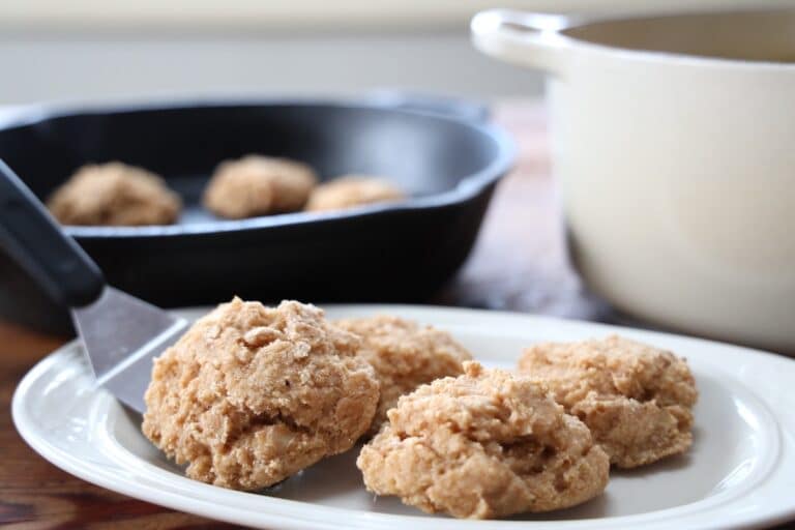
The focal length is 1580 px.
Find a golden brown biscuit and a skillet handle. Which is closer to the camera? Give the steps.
Golden brown biscuit: at (484, 448), depth: about 47.2 cm
Skillet handle: at (433, 105), depth: about 83.2 cm
Comparison: 47.2 < 83.2
Closer: golden brown biscuit
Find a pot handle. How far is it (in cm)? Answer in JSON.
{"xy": [523, 38], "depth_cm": 61.7}
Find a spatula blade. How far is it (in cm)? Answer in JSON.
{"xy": [125, 342], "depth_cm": 57.2}
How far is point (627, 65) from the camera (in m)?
0.584
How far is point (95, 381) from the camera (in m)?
0.550
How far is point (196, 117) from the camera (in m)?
0.835
